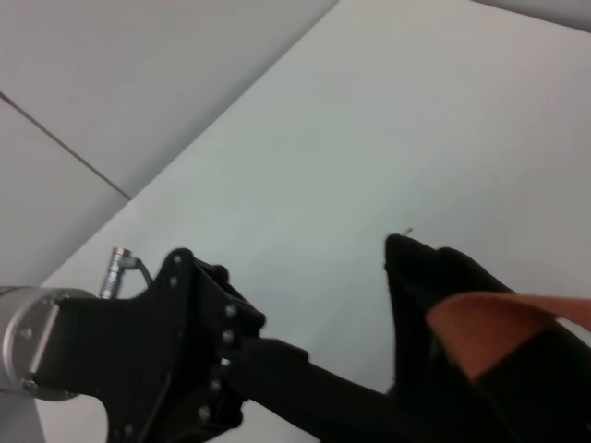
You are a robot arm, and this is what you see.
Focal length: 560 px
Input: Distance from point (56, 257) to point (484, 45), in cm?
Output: 53.6cm or so.
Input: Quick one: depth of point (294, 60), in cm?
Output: Roughly 67.6cm.
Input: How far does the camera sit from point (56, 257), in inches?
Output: Roughly 26.9in.
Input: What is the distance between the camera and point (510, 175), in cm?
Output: Somewhere near 44.2cm.
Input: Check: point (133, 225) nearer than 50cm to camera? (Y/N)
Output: N
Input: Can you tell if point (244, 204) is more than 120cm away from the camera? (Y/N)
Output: N
